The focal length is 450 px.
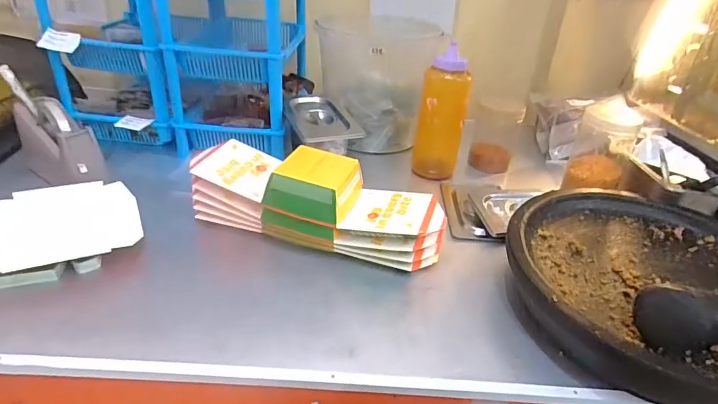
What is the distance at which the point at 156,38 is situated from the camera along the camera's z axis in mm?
768

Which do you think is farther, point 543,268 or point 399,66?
point 399,66

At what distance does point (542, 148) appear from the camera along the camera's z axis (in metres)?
0.956

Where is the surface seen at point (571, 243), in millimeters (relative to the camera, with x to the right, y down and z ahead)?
(289, 56, 602)

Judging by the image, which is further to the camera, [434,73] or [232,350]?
[434,73]

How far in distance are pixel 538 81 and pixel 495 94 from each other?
0.453 feet

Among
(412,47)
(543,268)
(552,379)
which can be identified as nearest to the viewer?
(552,379)

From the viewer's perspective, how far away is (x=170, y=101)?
0.812m

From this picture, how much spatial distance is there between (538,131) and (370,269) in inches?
23.55

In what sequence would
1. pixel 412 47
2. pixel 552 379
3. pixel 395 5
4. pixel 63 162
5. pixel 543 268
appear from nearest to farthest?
pixel 552 379 < pixel 543 268 < pixel 63 162 < pixel 412 47 < pixel 395 5

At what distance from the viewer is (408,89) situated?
0.972 m

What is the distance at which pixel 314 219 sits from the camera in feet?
1.949

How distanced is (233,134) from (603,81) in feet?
2.672

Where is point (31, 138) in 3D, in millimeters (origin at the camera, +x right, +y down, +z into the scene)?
(-511, -100, 745)

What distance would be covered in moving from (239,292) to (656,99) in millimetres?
889

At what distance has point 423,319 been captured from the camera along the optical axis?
53.2cm

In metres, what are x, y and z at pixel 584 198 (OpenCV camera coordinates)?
(0.348, -0.005, 0.680)

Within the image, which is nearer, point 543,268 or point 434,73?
point 543,268

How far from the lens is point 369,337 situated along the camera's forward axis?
0.511 metres

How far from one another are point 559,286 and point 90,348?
515 mm

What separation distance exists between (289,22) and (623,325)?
0.834 metres

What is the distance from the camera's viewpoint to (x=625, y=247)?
60.9 cm

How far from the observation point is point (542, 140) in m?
0.970
